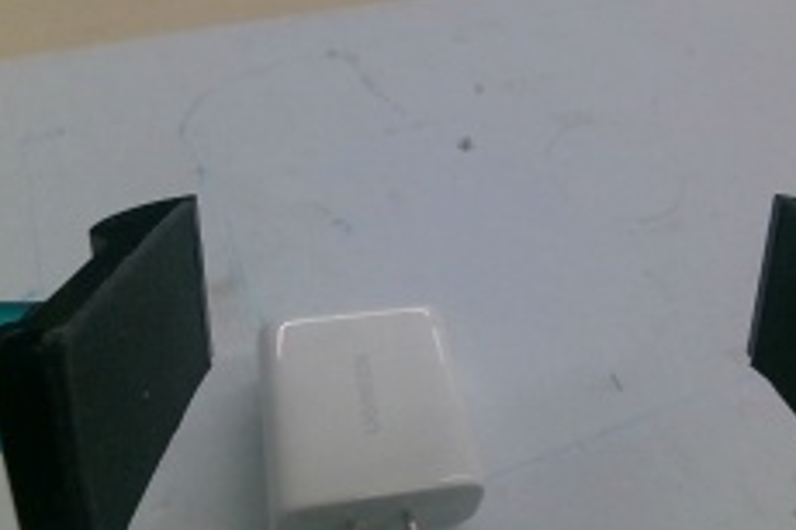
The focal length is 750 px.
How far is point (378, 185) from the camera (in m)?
0.25
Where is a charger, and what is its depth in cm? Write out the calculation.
Location: (368, 434)
Edges: (268, 462), (472, 443)
Size in the image = sqrt((472 - 268)^2 + (462 - 443)^2) = 205 px
Actual size: about 4.5 cm
Depth = focal length * actual size / size in the image = 750 * 4.5 / 205 = 16.5 cm
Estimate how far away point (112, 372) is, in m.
0.08
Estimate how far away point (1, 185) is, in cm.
23.7
